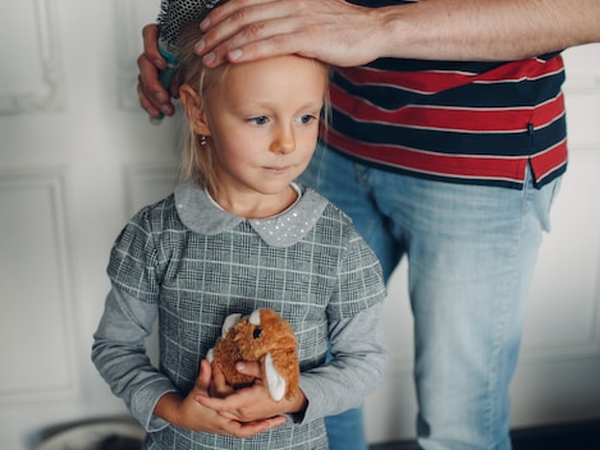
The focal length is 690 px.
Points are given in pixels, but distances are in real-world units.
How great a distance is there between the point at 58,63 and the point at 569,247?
1.33 meters

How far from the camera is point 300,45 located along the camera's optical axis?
0.84 m

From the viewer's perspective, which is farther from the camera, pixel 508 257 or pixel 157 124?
pixel 157 124

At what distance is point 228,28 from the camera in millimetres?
839

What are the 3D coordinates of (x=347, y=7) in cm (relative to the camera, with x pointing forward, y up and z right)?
(90, 29, 6)

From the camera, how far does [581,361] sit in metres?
1.93

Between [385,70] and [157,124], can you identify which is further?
[157,124]

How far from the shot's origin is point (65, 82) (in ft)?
4.82

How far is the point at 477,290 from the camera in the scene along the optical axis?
3.64 feet

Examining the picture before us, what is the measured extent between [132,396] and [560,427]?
4.75 ft

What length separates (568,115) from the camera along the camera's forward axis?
67.0 inches

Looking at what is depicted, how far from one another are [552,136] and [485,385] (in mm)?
425

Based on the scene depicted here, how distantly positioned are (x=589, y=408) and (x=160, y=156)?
138cm

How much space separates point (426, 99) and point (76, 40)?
31.4 inches

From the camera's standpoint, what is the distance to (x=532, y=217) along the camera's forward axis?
1.10 meters

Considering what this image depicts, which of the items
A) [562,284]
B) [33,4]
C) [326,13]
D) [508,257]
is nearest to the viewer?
[326,13]

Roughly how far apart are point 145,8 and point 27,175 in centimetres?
45

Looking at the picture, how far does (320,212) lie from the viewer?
3.17ft

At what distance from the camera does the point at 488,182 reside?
3.46 ft

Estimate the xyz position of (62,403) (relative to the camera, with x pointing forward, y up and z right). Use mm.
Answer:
(1681, -441, -588)

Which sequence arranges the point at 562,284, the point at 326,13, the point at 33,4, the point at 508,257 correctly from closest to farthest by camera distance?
the point at 326,13 < the point at 508,257 < the point at 33,4 < the point at 562,284

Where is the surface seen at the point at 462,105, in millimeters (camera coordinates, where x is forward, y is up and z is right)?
(1054, 182, 246)

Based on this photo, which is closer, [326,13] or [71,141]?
[326,13]
